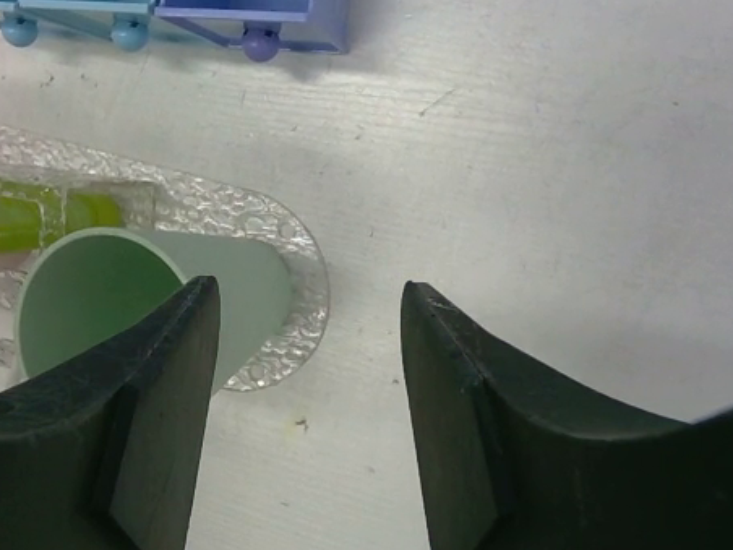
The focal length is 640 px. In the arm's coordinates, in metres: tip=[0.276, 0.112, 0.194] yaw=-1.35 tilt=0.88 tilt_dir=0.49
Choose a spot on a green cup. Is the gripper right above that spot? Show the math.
Green cup: at (101, 278)
Spot straight below the gripper: (425, 241)
Gap right in the image ≈ -0.130 m
Gap up in the image ≈ -0.014 m
Image right, in the arm's axes = (cos(yaw), sin(yaw)) = (cos(-1.35), sin(-1.35)) = (0.219, -0.976)
Image up, in the arm's axes = (-sin(yaw), cos(yaw)) = (0.976, 0.219)
Move = gap right · image right + gap up · image up = -0.130 · (0.219, -0.976) + (-0.014) · (0.976, 0.219) = (-0.042, 0.124) m
New position = tip + move = (0.276, 0.112) + (-0.042, 0.124) = (0.234, 0.236) m
Distance to move = √((-0.042)² + 0.124²) = 0.131 m
Lined up (within 0.02 m)? 0.131 ≥ 0.02, so no
